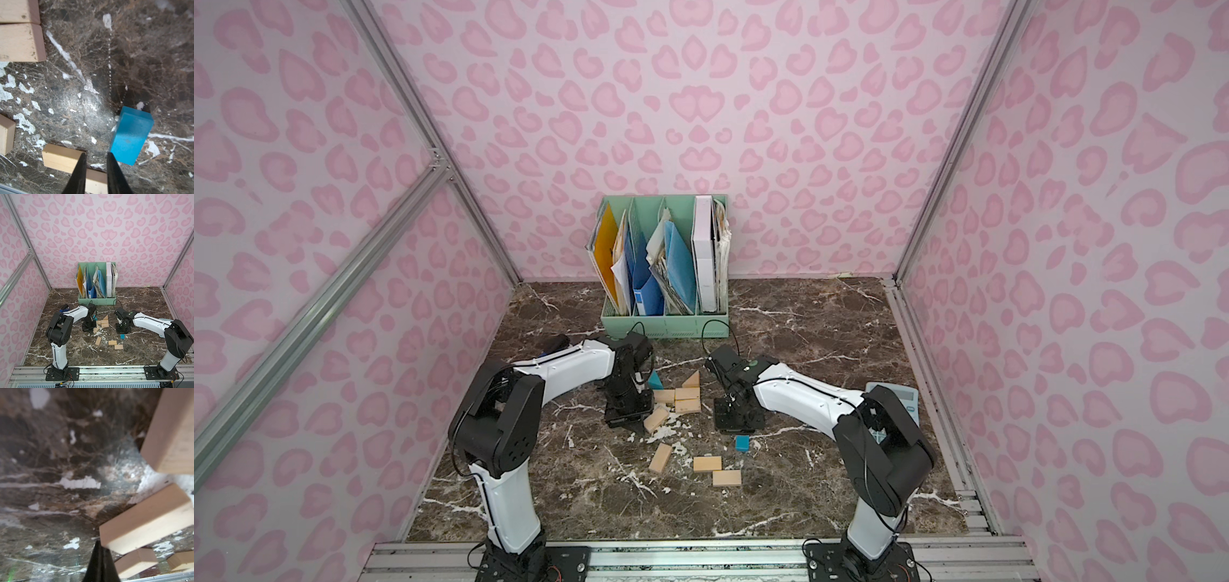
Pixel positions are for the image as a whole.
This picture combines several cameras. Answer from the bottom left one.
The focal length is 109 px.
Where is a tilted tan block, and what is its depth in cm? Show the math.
Location: (147, 519)
Opposite edges: (100, 540), (191, 500)
Span in the image = √((191 − 100)² + (540 − 500)²) = 99 px
Actual span ≈ 6.0 cm
Distance = focal length × actual span / span in the image = 109 × 6.0 / 99 = 6.6 cm
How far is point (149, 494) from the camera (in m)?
0.069
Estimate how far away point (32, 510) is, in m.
0.065
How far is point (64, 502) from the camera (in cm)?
6.4
